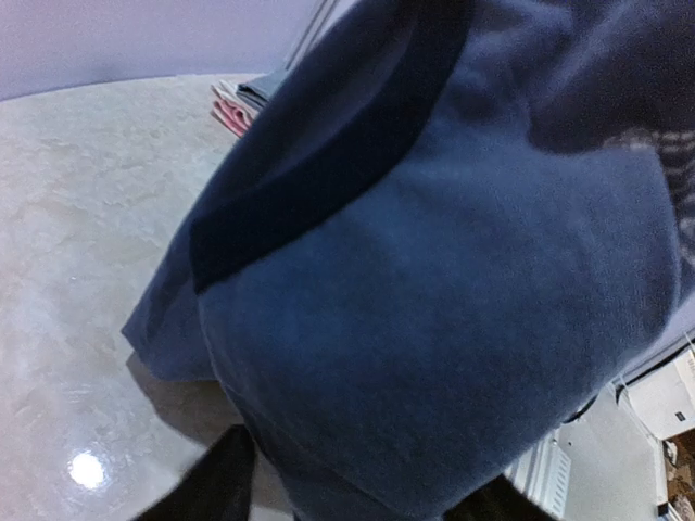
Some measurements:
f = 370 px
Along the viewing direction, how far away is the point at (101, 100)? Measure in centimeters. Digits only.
38.3
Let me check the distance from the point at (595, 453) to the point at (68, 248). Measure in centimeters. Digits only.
74.5
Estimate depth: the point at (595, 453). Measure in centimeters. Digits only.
44.4
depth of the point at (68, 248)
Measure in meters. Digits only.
0.254
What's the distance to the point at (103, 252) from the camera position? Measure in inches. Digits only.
10.7
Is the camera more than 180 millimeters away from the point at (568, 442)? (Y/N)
Y.
